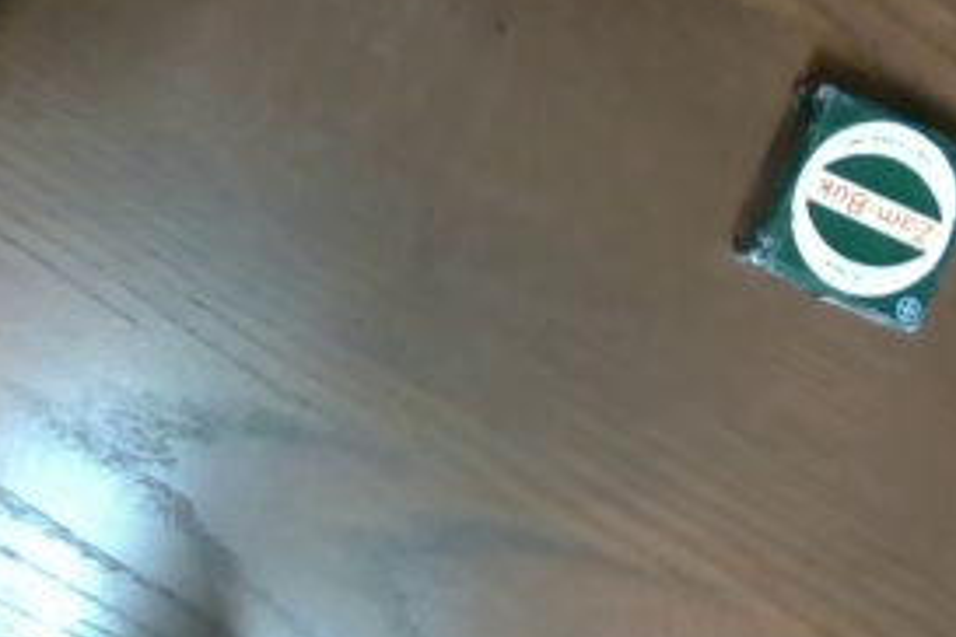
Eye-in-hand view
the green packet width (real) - 0.063 m
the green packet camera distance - 0.363 m
